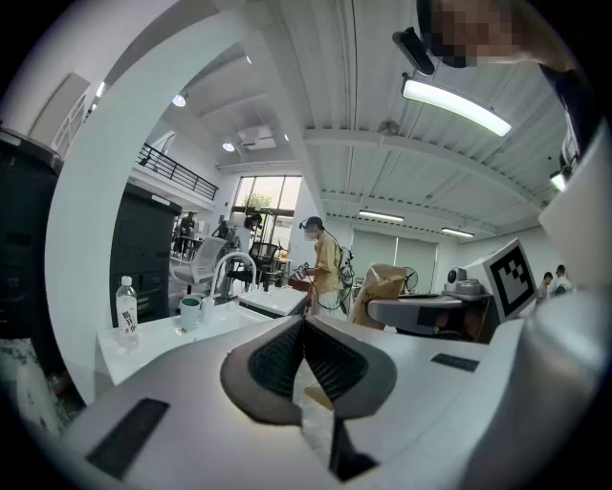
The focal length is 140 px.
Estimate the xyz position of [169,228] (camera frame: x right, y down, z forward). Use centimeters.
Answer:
(-82.2, -10.5, 70.0)

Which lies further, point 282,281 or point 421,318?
point 282,281

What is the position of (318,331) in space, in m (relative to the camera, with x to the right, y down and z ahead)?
(0.010, 0.055, 0.083)

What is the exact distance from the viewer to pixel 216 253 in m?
1.590

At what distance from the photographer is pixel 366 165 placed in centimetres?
209.5

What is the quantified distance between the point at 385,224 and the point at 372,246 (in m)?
0.874

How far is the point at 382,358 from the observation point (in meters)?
0.049

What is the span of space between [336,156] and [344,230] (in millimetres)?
2955

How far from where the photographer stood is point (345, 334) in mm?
70

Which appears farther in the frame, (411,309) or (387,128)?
(387,128)

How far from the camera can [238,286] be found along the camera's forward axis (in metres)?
3.023

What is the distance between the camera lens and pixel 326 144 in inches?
65.42

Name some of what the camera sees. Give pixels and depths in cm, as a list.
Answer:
- curved faucet (207, 304): 53.5 cm

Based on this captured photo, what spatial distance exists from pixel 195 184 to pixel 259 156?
279.4 cm

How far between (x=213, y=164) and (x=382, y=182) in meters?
6.455

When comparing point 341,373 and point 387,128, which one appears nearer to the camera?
point 341,373

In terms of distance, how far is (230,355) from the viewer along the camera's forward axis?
0.051 m

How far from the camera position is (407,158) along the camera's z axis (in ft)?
5.436
